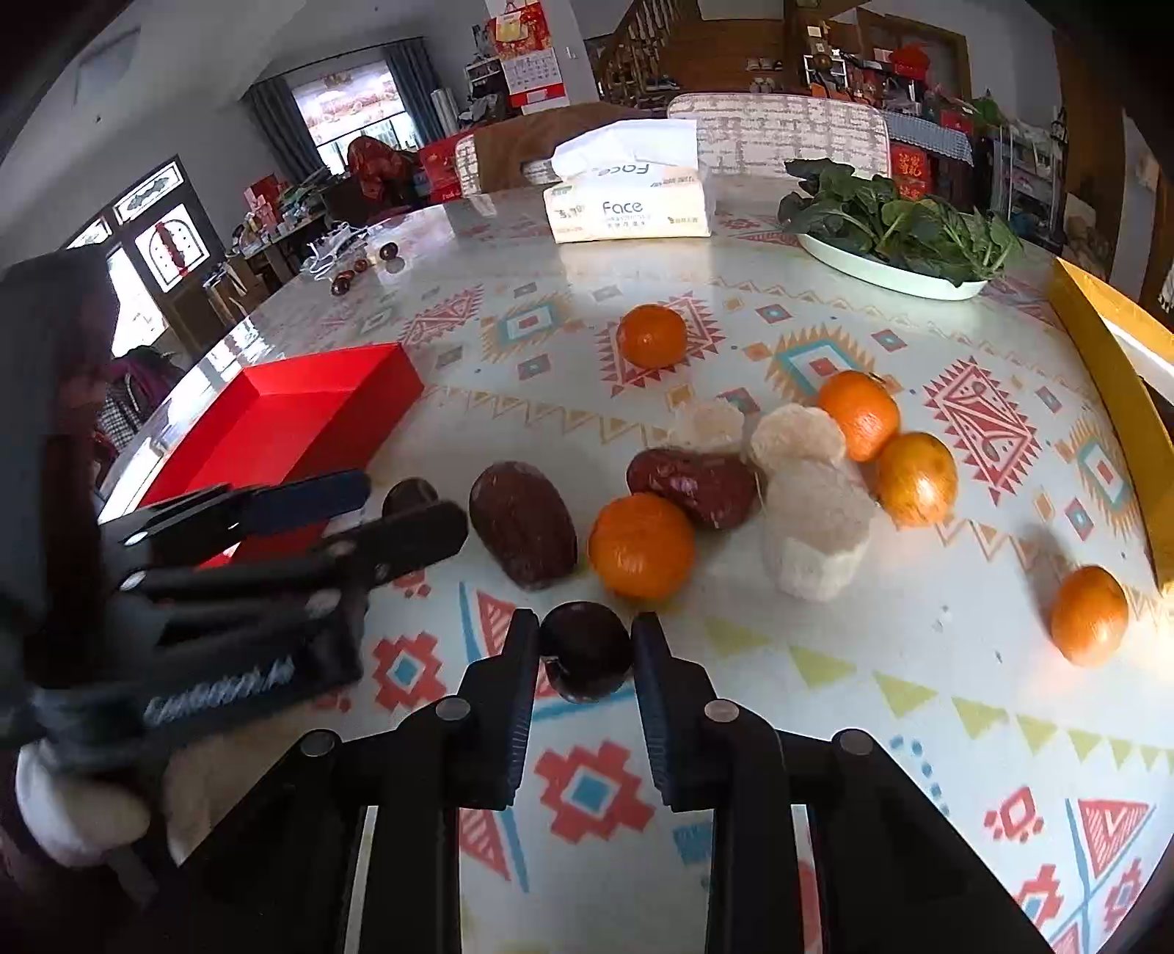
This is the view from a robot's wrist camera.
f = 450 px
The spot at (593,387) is 0.0 centimeters above the table.
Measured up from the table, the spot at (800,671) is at 0.0 centimeters.
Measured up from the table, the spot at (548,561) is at 1.9 centimeters.
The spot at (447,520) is 3.8 centimeters above the table.
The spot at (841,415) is 2.7 centimeters above the table.
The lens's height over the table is 13.5 centimeters.
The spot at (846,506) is 3.1 centimeters above the table.
